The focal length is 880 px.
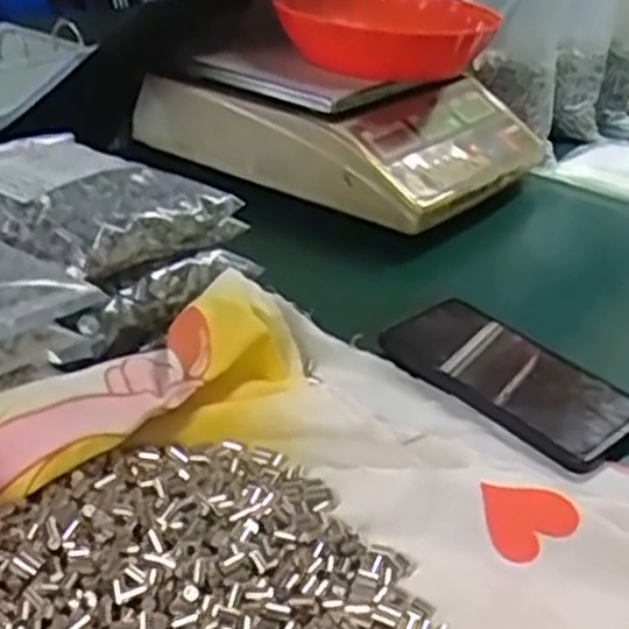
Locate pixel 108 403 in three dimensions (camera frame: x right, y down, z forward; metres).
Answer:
(-0.103, 0.045, 0.448)

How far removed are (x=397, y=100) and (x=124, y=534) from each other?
50.8 centimetres

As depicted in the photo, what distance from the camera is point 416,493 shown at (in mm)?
444

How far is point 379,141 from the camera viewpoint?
0.73 m

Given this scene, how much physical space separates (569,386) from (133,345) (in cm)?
26.5

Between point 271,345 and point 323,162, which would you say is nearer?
point 271,345

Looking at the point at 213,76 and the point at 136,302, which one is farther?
the point at 213,76

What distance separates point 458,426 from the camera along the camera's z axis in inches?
20.23

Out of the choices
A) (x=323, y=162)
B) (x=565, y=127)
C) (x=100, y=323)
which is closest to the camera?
(x=100, y=323)

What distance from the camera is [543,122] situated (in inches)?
38.12

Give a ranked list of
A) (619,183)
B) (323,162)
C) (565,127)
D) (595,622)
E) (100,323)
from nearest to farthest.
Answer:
(595,622) < (100,323) < (323,162) < (619,183) < (565,127)

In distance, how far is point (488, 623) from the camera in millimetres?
384

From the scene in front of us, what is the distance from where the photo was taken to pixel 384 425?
47.4cm

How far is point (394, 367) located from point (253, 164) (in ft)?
1.01

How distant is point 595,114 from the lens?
1055 millimetres

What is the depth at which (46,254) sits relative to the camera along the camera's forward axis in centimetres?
48.3

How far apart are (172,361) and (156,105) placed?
0.42m

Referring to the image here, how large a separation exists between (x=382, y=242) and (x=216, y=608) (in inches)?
18.35

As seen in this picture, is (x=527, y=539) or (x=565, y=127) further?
(x=565, y=127)

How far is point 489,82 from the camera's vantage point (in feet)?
3.05

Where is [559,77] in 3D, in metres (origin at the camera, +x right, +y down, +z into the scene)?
(0.283, -0.274, 1.007)

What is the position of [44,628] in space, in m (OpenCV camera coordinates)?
(-0.105, 0.122, 0.348)

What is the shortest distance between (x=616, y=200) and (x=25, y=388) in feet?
2.11
